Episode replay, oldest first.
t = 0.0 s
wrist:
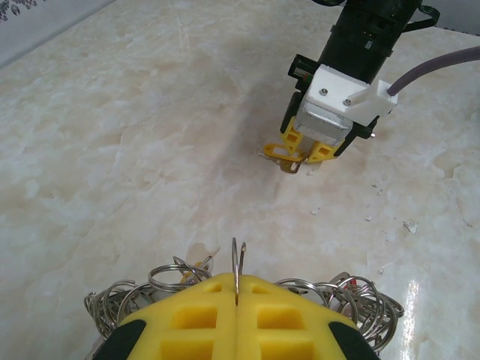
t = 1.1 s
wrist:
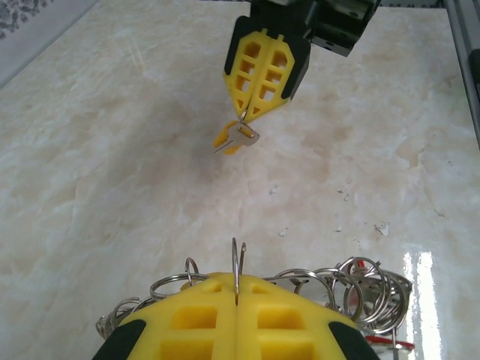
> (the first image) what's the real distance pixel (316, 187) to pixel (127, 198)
20 centimetres
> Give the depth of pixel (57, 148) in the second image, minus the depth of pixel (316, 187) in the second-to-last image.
7 centimetres
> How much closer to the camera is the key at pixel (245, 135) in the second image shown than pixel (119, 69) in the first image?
22 centimetres
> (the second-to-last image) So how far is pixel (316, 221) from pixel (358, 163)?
10 centimetres
